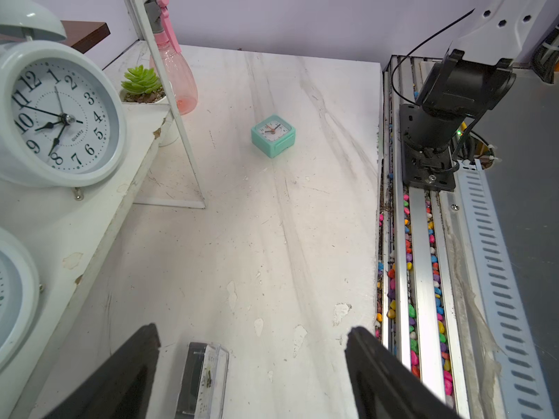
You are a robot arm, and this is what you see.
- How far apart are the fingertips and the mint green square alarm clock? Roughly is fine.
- 370 mm
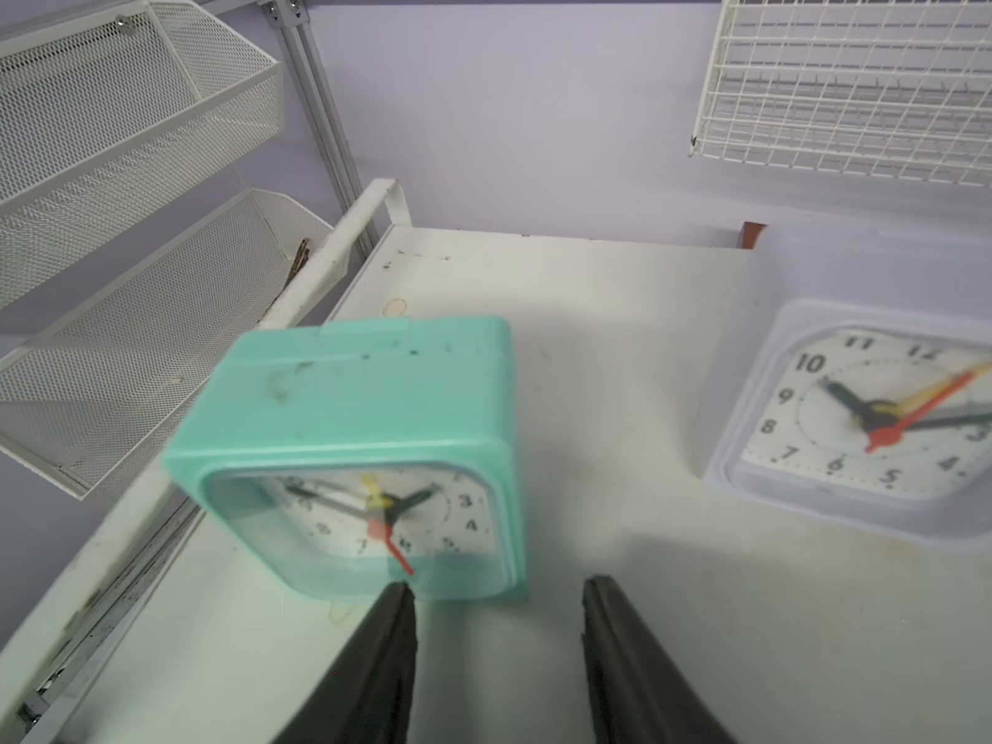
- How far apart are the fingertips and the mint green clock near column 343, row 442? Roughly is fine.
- 55 mm
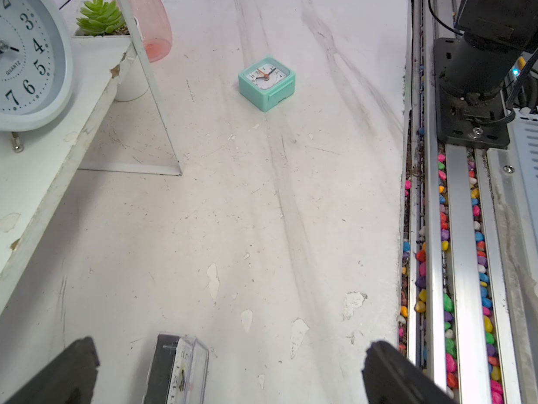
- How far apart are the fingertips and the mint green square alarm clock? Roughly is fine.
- 376 mm
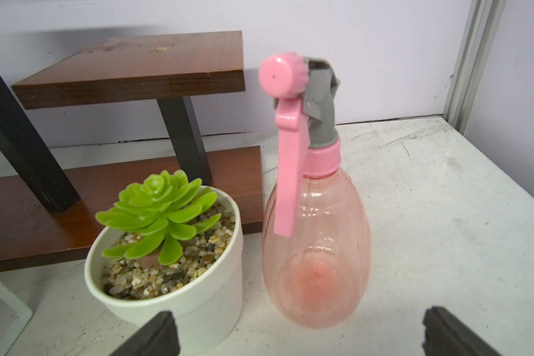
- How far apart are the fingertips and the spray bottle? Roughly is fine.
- 65 mm
